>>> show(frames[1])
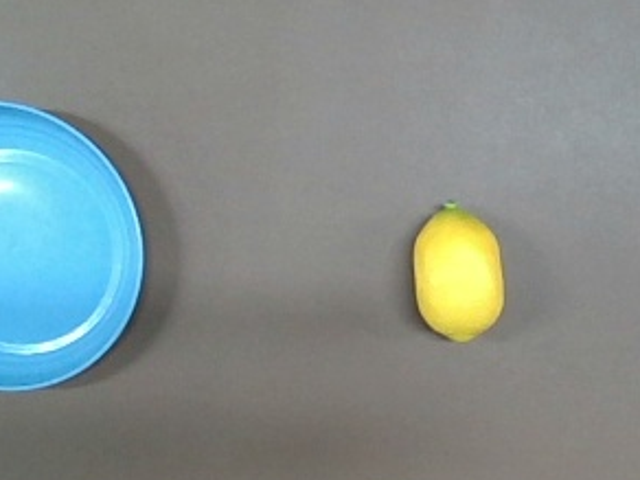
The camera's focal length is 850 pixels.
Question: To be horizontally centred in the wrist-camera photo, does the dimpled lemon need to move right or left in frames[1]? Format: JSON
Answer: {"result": "left"}

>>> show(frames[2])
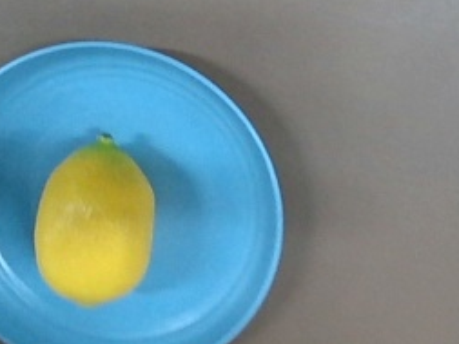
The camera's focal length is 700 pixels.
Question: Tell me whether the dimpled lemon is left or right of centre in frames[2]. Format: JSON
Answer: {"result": "left"}

